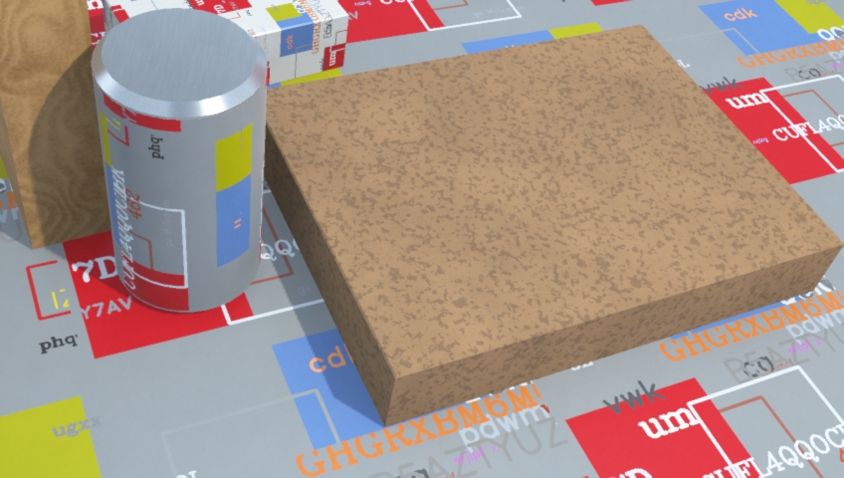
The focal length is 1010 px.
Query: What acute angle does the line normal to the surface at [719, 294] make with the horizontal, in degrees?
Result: 0
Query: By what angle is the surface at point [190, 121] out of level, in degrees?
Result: 87
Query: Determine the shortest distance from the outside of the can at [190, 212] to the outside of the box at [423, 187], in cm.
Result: 1.8
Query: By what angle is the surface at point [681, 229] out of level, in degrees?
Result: 0
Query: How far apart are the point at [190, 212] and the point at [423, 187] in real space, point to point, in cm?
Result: 11.9
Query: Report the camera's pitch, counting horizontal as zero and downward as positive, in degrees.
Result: 47
